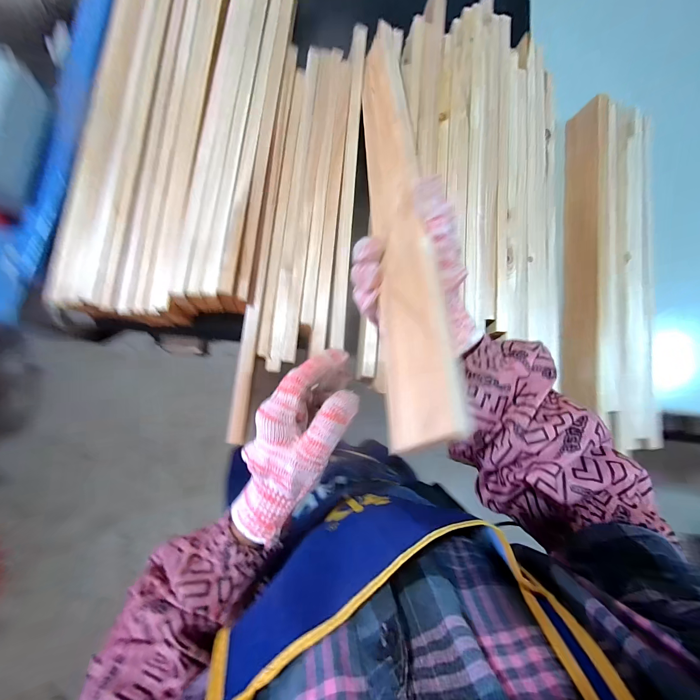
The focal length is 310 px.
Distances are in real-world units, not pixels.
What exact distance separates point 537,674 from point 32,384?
155.8cm

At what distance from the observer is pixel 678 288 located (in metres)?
0.954

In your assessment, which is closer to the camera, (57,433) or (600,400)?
(600,400)

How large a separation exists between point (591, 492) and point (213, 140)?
0.505 metres

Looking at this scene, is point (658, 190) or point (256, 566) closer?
point (256, 566)

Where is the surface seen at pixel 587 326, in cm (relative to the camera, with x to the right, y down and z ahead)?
(33.1, -3.2, 43.2)

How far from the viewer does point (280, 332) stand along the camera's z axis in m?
0.358

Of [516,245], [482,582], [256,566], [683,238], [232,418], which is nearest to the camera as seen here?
[482,582]

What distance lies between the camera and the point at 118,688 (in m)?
0.234

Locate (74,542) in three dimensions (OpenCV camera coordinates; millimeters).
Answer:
(-1049, 734, 1178)

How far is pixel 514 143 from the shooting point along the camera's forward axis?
1.474ft

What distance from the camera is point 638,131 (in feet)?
1.532

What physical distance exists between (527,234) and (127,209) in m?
0.508

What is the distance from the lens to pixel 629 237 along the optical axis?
449mm

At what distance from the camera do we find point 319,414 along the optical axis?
0.244 meters

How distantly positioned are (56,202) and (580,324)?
67.1 cm

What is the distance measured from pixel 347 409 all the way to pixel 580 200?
50.5 centimetres

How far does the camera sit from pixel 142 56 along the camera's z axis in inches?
15.03

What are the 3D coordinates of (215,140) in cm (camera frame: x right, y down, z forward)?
(-15.6, -24.3, 35.9)

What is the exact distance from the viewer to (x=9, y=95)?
12.43 inches

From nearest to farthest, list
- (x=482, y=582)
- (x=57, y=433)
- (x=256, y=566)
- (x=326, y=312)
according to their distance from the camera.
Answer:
(x=482, y=582) < (x=256, y=566) < (x=326, y=312) < (x=57, y=433)

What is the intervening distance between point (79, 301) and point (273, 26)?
0.422 metres

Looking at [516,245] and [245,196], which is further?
[516,245]
